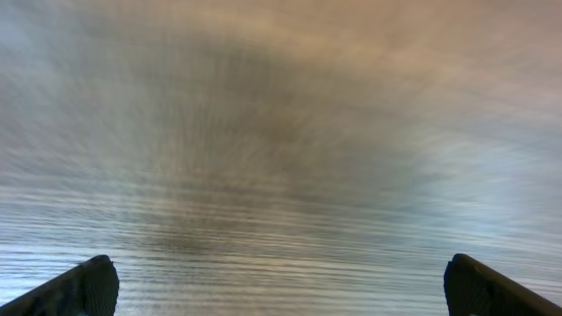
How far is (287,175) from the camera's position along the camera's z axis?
140 mm

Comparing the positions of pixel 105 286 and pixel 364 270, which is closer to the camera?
pixel 105 286

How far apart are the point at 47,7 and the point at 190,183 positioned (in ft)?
0.270

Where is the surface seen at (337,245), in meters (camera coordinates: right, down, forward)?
(0.025, 0.039, 0.146)

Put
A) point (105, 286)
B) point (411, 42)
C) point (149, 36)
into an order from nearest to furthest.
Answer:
point (105, 286) → point (149, 36) → point (411, 42)

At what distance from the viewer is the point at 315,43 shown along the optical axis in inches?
5.43

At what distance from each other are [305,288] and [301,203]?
38mm

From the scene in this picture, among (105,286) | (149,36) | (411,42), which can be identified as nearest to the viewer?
(105,286)

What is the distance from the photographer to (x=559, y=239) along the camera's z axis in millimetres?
169

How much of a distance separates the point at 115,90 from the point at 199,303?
0.091 meters

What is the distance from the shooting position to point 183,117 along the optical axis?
0.428 feet

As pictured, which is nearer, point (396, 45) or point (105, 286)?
point (105, 286)

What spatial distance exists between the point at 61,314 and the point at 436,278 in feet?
0.495

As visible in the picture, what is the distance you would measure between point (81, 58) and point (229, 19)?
5.7 cm

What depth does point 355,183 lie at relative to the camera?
14.6 cm

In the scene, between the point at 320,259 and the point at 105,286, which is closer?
the point at 105,286

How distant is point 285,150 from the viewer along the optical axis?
139 mm

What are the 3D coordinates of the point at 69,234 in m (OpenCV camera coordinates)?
(-0.081, 0.029, 0.126)

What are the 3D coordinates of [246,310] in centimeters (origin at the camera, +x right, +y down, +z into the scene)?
(-1.5, 6.5, 14.1)

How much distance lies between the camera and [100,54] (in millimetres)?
123

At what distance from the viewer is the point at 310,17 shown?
13.7 centimetres

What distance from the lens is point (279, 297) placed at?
0.470 ft

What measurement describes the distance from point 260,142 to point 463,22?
109 mm
